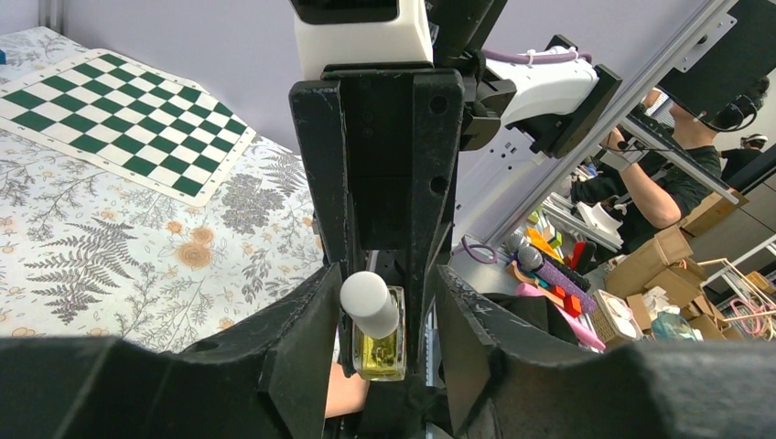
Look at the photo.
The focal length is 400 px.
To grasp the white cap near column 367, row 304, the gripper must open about 1.5 cm.
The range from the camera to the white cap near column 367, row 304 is 12.9 cm.
